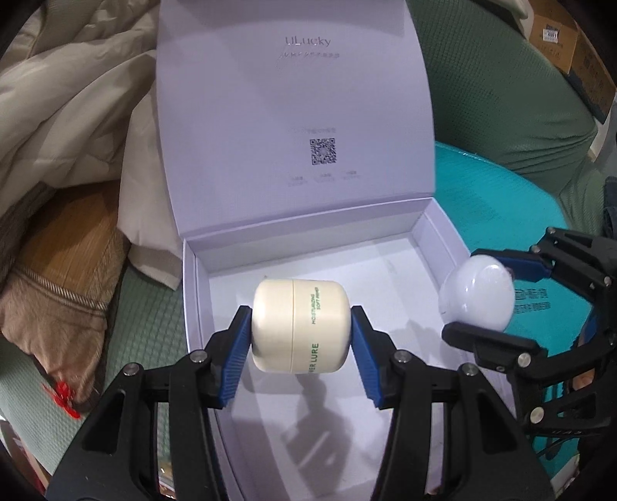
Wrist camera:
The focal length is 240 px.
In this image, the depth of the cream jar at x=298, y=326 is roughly 10 centimeters.
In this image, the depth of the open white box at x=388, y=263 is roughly 21 centimeters.
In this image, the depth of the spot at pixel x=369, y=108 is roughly 15 centimeters.
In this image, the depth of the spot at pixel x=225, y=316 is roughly 18 centimeters.
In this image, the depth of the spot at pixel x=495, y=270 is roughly 9 centimeters.
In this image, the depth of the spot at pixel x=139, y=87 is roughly 12 centimeters.
